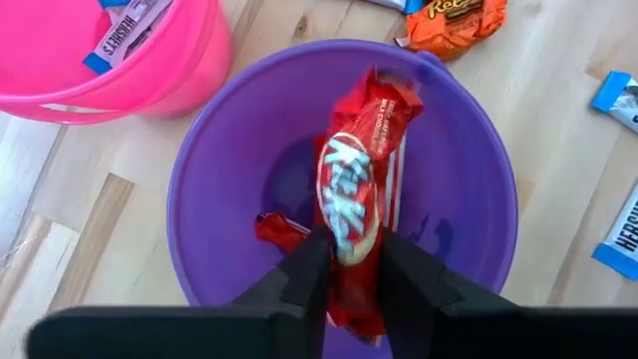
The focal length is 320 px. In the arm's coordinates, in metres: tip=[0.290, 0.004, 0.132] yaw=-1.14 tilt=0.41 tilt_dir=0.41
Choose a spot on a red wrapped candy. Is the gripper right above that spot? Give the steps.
Red wrapped candy: pixel (354, 184)
Where the gripper would land: (351, 238)
Offset right in the picture ≈ -0.002 m
Offset up in the picture ≈ 0.017 m
Picture right, in the arm's axes = (cos(yaw), sin(yaw)) = (cos(-1.14), sin(-1.14)) = (0.418, -0.909)
Picture up, in the arm's axes = (-sin(yaw), cos(yaw)) = (0.909, 0.418)
Move = offset right × picture right + offset up × picture up = -0.002 × (0.418, -0.909) + 0.017 × (0.909, 0.418) = (0.015, 0.009) m
Target = tip + move = (0.290, 0.004) + (0.015, 0.009) = (0.305, 0.013) m
Length of the move = √(0.015² + 0.009²) = 0.017 m
Lined up (within 0.02 m)? 0.017 < 0.02, so yes
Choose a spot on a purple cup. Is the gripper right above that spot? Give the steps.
Purple cup: pixel (204, 150)
Where the gripper would land: (351, 238)
Offset right in the picture ≈ -0.061 m
Offset up in the picture ≈ 0.035 m
Picture right, in the arm's axes = (cos(yaw), sin(yaw)) = (cos(-1.14), sin(-1.14)) = (0.418, -0.909)
Picture up, in the arm's axes = (-sin(yaw), cos(yaw)) = (0.909, 0.418)
Move = offset right × picture right + offset up × picture up = -0.061 × (0.418, -0.909) + 0.035 × (0.909, 0.418) = (0.006, 0.070) m
Target = tip + move = (0.290, 0.004) + (0.006, 0.070) = (0.296, 0.074) m
Length of the move = √(0.006² + 0.070²) = 0.070 m
Lined up (within 0.02 m)? 0.070 ≥ 0.02, so no
